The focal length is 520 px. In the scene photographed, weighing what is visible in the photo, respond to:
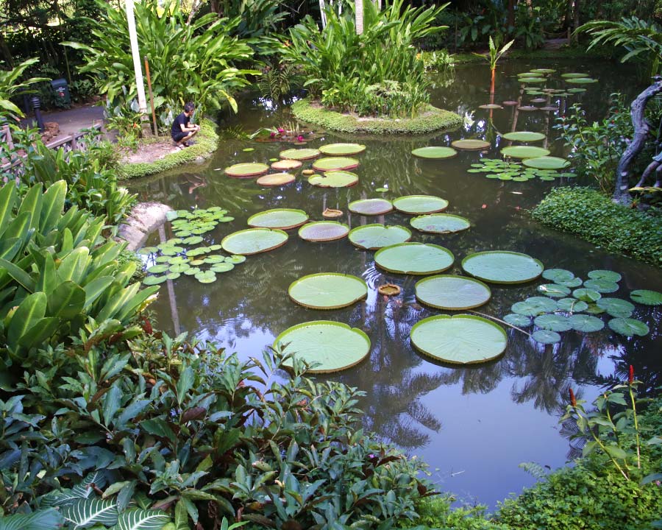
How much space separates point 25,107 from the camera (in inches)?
367

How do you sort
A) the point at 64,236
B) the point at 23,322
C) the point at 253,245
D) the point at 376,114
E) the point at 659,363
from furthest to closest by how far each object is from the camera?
1. the point at 376,114
2. the point at 253,245
3. the point at 659,363
4. the point at 64,236
5. the point at 23,322

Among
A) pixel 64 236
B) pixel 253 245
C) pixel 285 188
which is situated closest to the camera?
pixel 64 236

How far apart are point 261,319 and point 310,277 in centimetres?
63

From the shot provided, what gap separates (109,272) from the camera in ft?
9.18

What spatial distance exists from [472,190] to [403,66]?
4.06 meters

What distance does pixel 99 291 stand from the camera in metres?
2.51

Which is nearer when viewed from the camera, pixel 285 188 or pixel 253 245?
pixel 253 245

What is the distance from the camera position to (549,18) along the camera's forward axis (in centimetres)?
1717

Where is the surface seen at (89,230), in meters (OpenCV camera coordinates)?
(-1.48, -0.21, 3.20)

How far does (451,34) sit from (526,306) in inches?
596

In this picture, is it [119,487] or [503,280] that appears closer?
[119,487]

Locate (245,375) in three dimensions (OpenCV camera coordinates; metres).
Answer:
(-0.38, 0.49, 2.32)

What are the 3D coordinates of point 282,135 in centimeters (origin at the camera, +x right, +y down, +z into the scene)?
(-85, -225, 909)

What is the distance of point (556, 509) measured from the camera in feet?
7.45

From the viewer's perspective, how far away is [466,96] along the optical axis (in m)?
11.7

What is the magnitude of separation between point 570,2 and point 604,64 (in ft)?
14.0

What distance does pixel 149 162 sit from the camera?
7.71 meters

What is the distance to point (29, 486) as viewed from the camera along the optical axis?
168cm

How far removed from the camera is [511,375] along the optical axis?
361cm

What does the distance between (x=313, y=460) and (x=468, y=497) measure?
113 centimetres

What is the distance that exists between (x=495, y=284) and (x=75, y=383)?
11.6 feet

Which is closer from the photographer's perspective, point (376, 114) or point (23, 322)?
point (23, 322)
